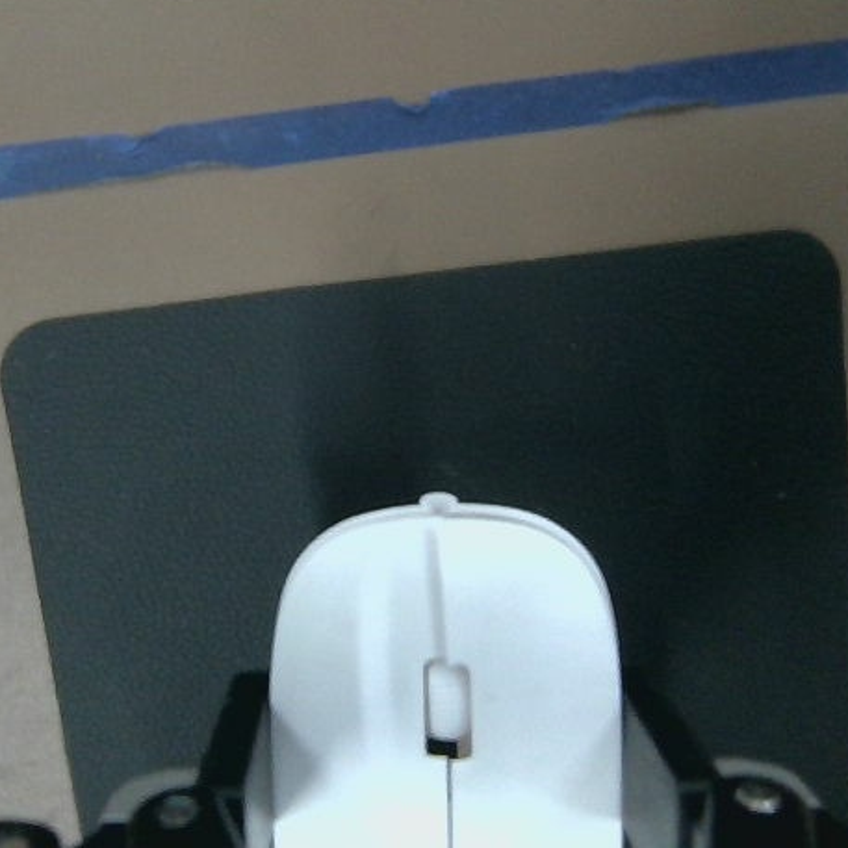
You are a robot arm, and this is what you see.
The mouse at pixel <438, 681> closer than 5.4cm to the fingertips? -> Yes
